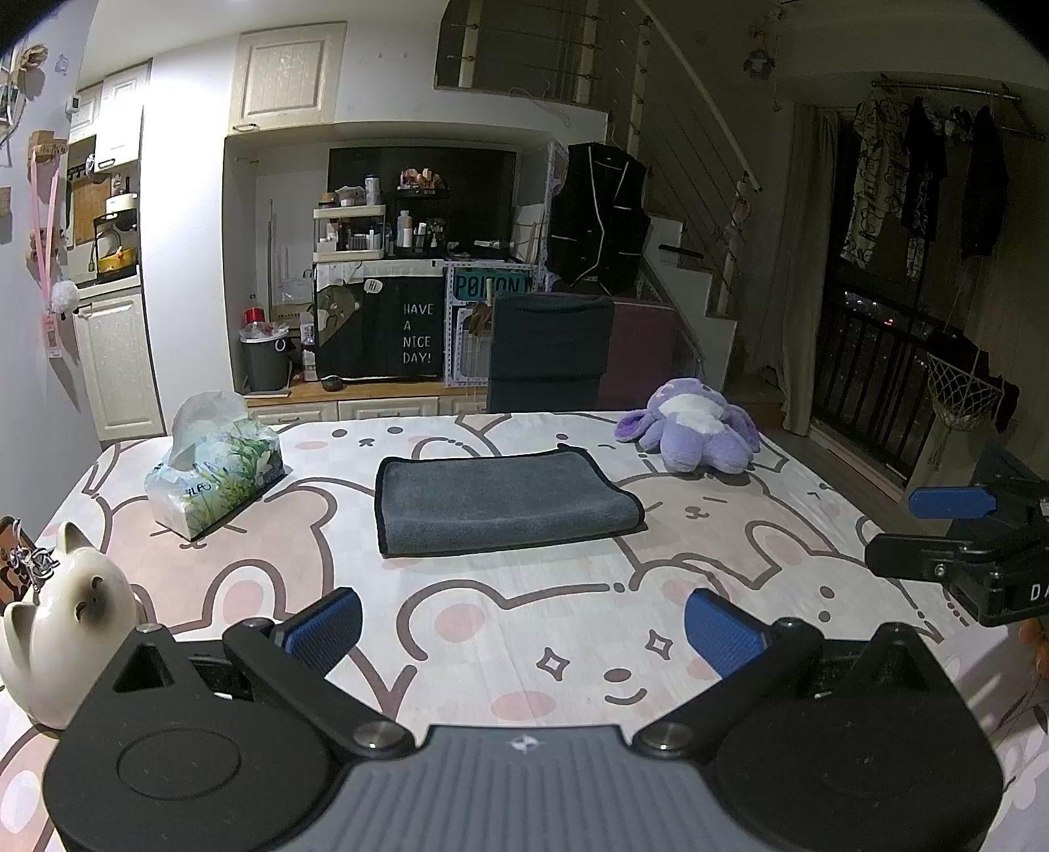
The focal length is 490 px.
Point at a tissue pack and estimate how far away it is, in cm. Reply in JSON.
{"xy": [214, 463], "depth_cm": 49.4}
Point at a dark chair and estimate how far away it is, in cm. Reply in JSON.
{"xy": [548, 351], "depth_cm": 145.3}
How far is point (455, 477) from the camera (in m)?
0.636
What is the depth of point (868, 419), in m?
2.530
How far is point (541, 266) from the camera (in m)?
2.136
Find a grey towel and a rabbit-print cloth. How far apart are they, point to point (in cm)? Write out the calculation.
Grey towel: at (502, 502), depth: about 59.2 cm
Rabbit-print cloth: at (577, 617), depth: about 45.4 cm
Difference in the image plane: about 12.9 cm
Depth difference = 59.2 - 45.4 = 13.8 cm
Distance = sqrt(difference in the image plane^2 + depth difference^2) = sqrt(12.9^2 + 13.8^2) = 18.9 cm
